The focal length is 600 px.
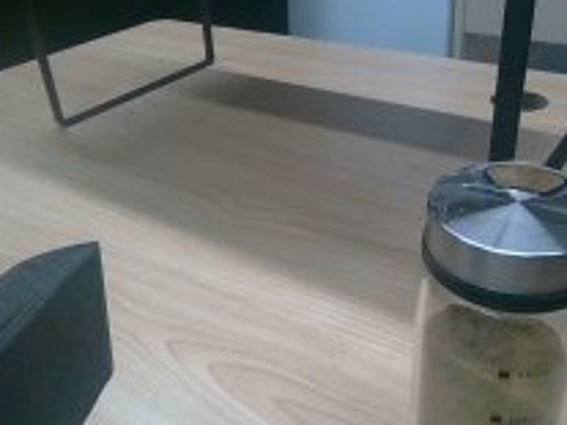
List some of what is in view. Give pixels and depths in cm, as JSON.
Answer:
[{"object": "jar", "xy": [513, 322], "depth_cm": 20.1}]

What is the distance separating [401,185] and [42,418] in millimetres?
444

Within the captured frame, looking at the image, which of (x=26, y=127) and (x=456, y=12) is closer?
(x=26, y=127)

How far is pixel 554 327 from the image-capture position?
202mm

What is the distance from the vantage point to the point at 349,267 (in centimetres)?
40.2

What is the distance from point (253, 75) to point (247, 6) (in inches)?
47.84

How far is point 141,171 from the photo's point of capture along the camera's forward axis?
21.83 inches

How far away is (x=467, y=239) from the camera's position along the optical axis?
0.646 feet

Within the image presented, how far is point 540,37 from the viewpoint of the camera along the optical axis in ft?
5.48

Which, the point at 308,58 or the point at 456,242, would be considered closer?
the point at 456,242

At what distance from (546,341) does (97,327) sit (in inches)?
6.67

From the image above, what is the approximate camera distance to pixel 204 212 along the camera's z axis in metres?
0.48

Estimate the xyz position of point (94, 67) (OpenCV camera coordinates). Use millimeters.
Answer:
(-259, -200, 844)

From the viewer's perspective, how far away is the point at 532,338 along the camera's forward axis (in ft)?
0.67

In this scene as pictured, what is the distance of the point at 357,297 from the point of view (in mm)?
375

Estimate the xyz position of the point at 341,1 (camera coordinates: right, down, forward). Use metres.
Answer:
(0.195, -0.702, 1.992)

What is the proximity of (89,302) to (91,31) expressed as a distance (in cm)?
134.7

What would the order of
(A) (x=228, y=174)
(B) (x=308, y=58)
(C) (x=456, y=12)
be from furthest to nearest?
(C) (x=456, y=12), (B) (x=308, y=58), (A) (x=228, y=174)
